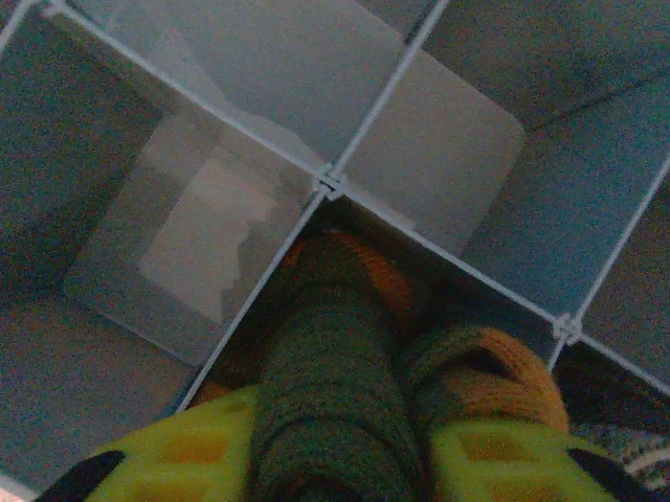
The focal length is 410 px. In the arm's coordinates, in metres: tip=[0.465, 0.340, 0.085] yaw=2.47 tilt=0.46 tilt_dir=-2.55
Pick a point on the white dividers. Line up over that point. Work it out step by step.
White dividers: pixel (329, 183)
Spot straight below the gripper: (342, 407)
Offset right in the picture ≈ -0.004 m
Offset up in the picture ≈ 0.050 m
Picture right, in the arm's axes = (cos(yaw), sin(yaw)) = (cos(2.47), sin(2.47)) = (-0.783, 0.622)
Picture up, in the arm's axes = (-sin(yaw), cos(yaw)) = (-0.622, -0.783)
Move = offset right × picture right + offset up × picture up = -0.004 × (-0.783, 0.622) + 0.050 × (-0.622, -0.783) = (-0.028, -0.042) m
Goal = tip + move = (0.465, 0.340) + (-0.028, -0.042) = (0.437, 0.298) m
Length of the move = √((-0.028)² + (-0.042)²) = 0.050 m
Already lined up (within 0.02 m)? 0.050 ≥ 0.02, so no
